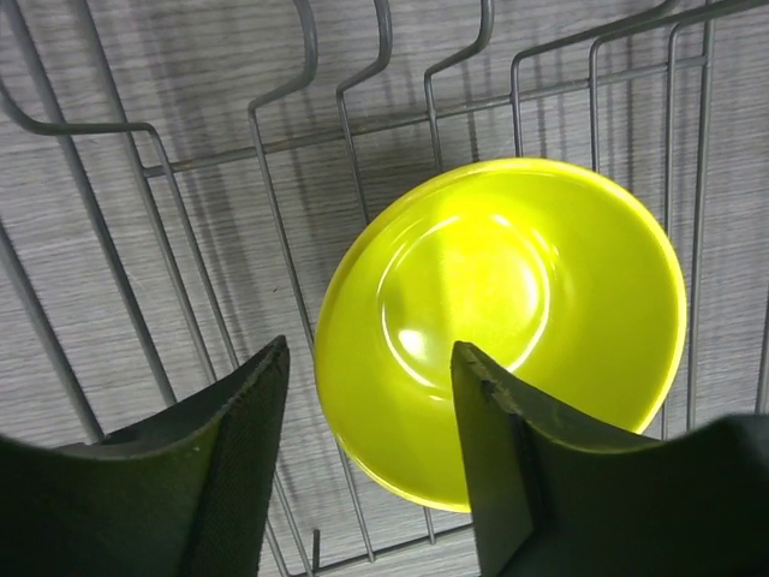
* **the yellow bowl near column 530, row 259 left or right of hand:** right
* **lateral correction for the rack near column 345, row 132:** left
